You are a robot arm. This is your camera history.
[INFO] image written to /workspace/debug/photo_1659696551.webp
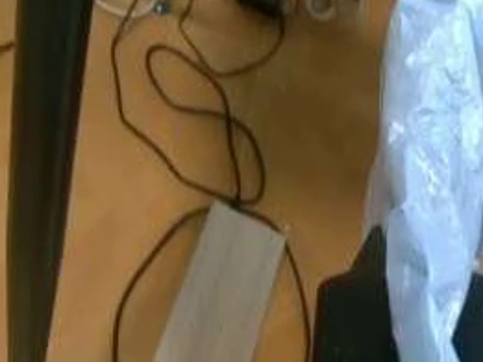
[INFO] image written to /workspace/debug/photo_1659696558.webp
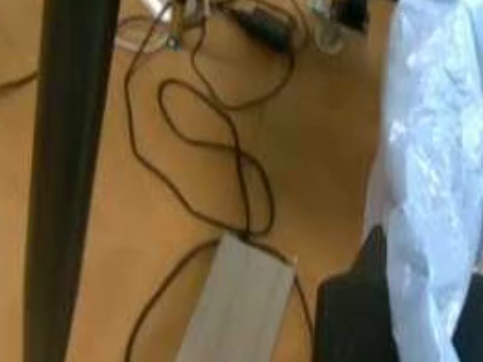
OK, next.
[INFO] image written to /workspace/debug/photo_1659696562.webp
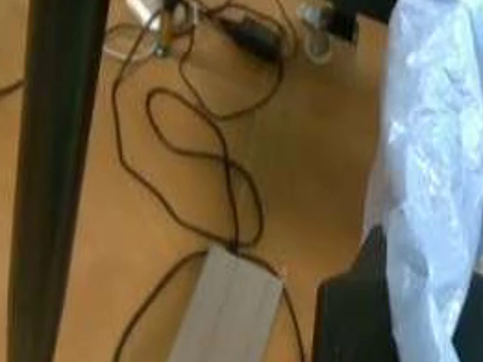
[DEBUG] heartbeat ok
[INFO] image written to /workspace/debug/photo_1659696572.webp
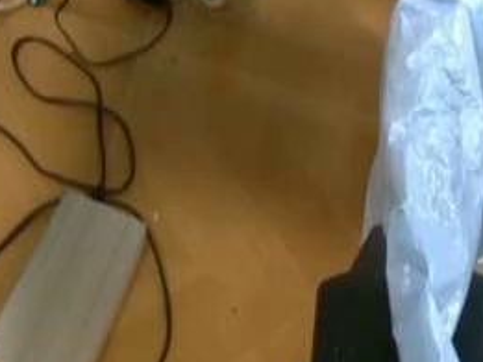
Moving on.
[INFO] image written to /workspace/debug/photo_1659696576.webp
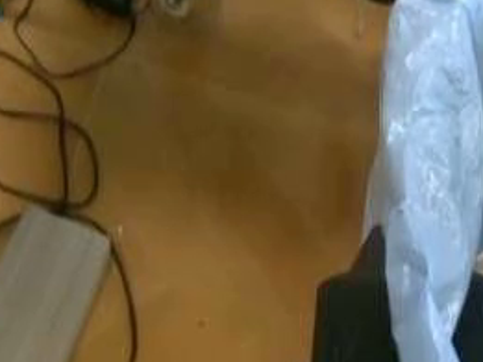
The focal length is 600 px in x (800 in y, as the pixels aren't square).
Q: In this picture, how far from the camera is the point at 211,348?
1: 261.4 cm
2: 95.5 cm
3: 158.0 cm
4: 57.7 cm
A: 2
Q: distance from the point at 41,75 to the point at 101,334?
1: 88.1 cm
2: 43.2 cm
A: 2
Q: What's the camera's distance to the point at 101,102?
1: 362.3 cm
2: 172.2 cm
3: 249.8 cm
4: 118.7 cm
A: 4
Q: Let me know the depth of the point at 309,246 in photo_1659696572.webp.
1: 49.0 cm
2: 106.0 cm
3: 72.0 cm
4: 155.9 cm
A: 2
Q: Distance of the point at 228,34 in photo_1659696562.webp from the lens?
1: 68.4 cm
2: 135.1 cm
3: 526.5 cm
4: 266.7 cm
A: 2
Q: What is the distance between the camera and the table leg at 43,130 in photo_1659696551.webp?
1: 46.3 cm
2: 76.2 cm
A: 1
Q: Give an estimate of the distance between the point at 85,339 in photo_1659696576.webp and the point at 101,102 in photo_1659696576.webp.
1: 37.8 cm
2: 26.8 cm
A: 1
